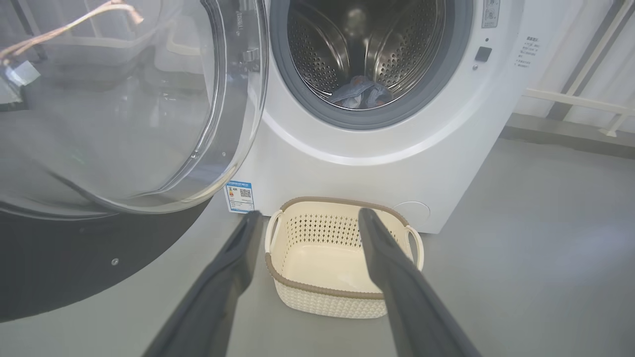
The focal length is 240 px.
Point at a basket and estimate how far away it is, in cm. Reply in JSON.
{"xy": [337, 262], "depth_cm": 56.8}
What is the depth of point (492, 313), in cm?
49.3
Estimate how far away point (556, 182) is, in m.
0.933
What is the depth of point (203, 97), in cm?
29.4
